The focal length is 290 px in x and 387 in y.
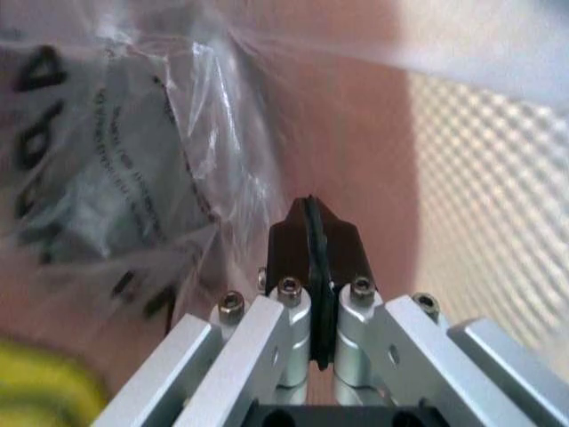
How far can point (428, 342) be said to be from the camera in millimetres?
65

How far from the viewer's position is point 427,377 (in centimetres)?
6.4

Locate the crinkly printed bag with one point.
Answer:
(133, 160)

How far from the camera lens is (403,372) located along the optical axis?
71 mm

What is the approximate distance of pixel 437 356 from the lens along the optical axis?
0.063m
